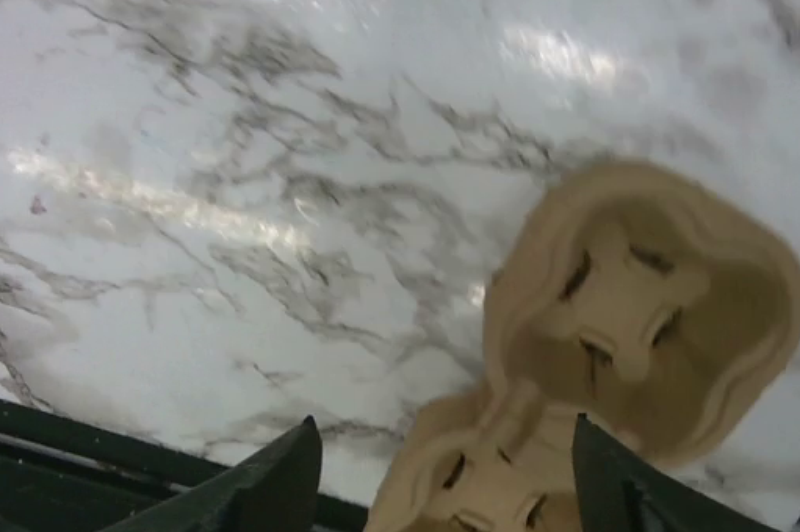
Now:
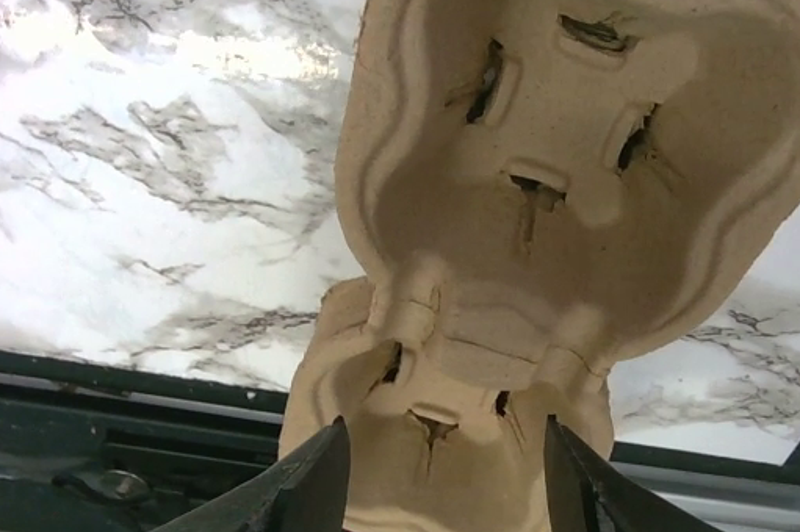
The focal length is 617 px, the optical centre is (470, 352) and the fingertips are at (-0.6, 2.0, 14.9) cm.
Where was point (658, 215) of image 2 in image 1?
[680, 376]
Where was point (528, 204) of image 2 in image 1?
[590, 359]
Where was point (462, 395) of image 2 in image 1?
[503, 504]
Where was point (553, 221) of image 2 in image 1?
[606, 373]
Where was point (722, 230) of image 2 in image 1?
[731, 389]
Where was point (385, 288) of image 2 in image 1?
[501, 399]
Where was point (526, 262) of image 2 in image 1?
[593, 395]
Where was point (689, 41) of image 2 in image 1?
[705, 273]
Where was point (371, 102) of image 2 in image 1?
[531, 275]
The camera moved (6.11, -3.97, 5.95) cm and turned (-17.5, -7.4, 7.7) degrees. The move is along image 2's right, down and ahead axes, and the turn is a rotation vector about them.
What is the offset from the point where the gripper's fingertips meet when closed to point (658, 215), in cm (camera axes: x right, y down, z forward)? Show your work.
In image 1: (680, 376)
Lens distortion: small
With the camera's turn undone = (680, 376) rotated by (17.5, 7.4, -7.7) degrees = (774, 142)
Disparity in x = 774 − 658 = 116 px
Pixels from centre = 774 − 470 = 304 px
Depth = (focal length × move right − pixels from centre × move ahead) / disparity = (617 × 6.11 − 304 × 5.95) / 116 = (3769.87 − 1808.8) / 116 = 1961.07 / 116 = 16.9 cm
Right of the camera = (x − centre x) × depth / focal length = (658 − 470) × 16.9 / 617 = 5.1 cm
Down from the camera = (y − centre y) × depth / focal length = (215 − 352) × 16.9 / 617 = -3.8 cm
Offset = (right, down, depth) − fingertips = (5.1, -3.8, 16.9) − (-0.6, 2.0, 14.9) = (5.7, -5.8, 2.0) cm
Between the fingers? no
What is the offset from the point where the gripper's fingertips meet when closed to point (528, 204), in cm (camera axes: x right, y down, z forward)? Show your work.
In image 1: (590, 359)
Lens distortion: small
With the camera's turn undone = (590, 359) rotated by (17.5, 7.4, -7.7) degrees = (670, 138)
Disparity in x = 670 − 528 = 142 px
Pixels from centre = 670 − 470 = 200 px
Depth = (focal length × move right − pixels from centre × move ahead) / disparity = (617 × 6.11 − 200 × 5.95) / 142 = (3769.87 − 1190) / 142 = 2579.87 / 142 = 18.2 cm
Right of the camera = (x − centre x) × depth / focal length = (528 − 470) × 18.2 / 617 = 1.7 cm
Down from the camera = (y − centre y) × depth / focal length = (204 − 352) × 18.2 / 617 = -4.4 cm
Offset = (right, down, depth) − fingertips = (1.7, -4.4, 18.2) − (-0.6, 2.0, 14.9) = (2.3, -6.4, 3.3) cm
Between the fingers? no
